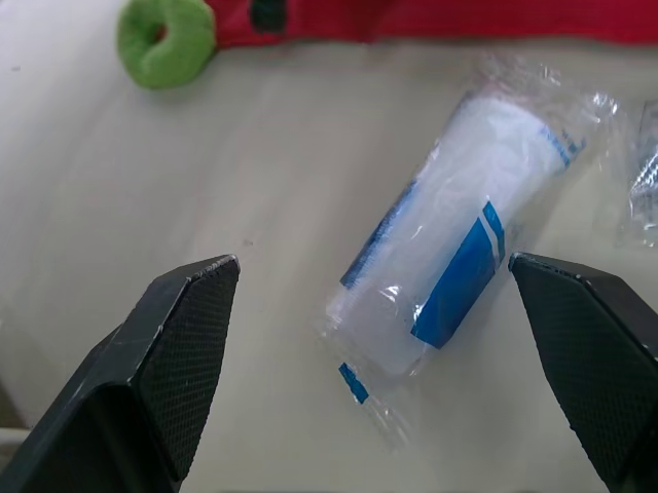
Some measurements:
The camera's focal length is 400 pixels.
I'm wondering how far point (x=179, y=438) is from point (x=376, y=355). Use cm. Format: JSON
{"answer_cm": 7.3}
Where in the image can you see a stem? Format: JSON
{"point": null}
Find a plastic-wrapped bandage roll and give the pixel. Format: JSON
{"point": [452, 277]}
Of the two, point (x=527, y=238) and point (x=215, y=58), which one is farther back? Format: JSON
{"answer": "point (x=215, y=58)"}
